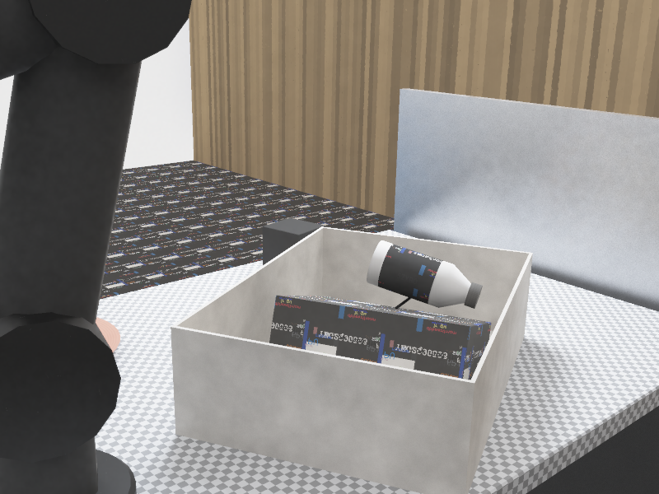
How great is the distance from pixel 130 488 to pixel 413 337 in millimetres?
320

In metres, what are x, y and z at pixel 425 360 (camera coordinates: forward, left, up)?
(0.794, -0.100, -0.118)

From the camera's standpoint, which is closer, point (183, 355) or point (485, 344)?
point (183, 355)

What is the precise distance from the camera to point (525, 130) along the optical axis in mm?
1283

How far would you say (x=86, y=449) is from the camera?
0.609 m

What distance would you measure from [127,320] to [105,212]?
0.536 meters

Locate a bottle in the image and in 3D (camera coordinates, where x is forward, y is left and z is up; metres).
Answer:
(420,277), at (0.915, -0.109, -0.036)

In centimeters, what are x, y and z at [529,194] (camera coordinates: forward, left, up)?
(130.0, -34.1, 8.9)

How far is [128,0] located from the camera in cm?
50.1

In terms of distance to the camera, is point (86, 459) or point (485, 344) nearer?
point (86, 459)

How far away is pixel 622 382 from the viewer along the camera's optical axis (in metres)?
0.915

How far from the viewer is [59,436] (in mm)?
561

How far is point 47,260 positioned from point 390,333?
38.6 centimetres

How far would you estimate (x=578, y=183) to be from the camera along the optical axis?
1225mm

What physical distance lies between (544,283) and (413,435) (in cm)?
63.7

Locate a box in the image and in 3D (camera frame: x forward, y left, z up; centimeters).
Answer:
(380, 334), at (81.2, -5.5, -9.3)

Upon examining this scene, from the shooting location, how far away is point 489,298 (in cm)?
103.9

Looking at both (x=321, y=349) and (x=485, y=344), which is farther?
(x=485, y=344)

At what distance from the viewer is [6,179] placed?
1.764 feet
